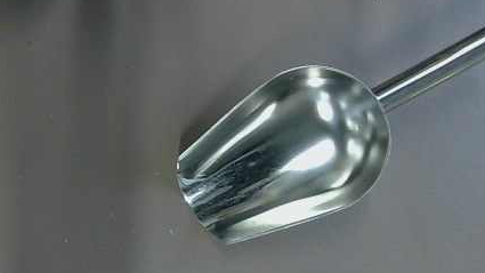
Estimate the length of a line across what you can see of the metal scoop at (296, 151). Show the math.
True size ≈ 21.9 cm
Edge pixels: (198, 217), (475, 32)
Apparent size = √((475 - 198)² + (217 - 32)²) = 333 px
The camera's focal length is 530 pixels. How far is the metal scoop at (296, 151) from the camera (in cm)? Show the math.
Depth = focal length · true size / apparent size = 530 · 21.9 / 333 = 34.9 cm
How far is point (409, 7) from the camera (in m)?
0.38
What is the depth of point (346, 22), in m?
0.38
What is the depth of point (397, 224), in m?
0.38
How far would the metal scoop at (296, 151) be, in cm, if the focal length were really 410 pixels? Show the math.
Depth = focal length · true size / apparent size = 410 · 21.9 / 333 = 27.0 cm
